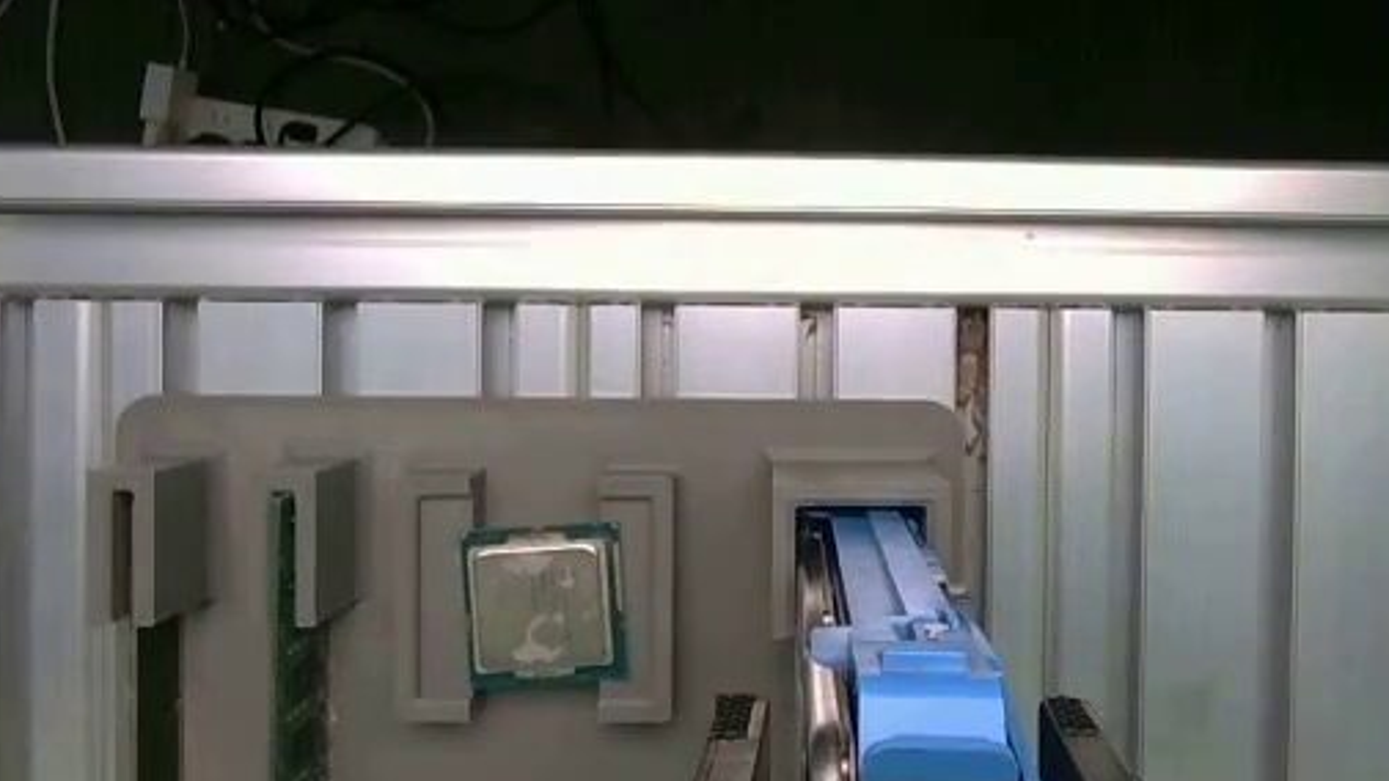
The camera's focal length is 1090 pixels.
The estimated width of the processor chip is 3.6cm.
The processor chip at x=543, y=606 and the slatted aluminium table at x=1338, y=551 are 20.2cm apart.
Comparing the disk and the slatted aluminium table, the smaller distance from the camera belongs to the disk.
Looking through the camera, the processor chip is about 25.4cm away.
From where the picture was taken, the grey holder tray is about 26.8cm away.
